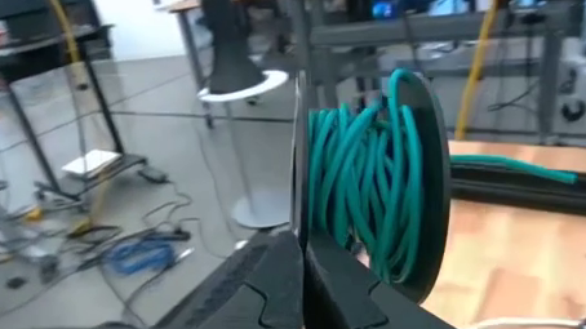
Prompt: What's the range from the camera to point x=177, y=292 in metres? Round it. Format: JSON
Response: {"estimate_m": 1.6}

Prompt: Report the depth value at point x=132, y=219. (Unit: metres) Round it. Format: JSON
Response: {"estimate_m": 2.2}

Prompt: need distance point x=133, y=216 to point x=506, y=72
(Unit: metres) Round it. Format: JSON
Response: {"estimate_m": 2.0}

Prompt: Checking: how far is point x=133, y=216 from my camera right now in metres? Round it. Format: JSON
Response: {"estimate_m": 2.3}

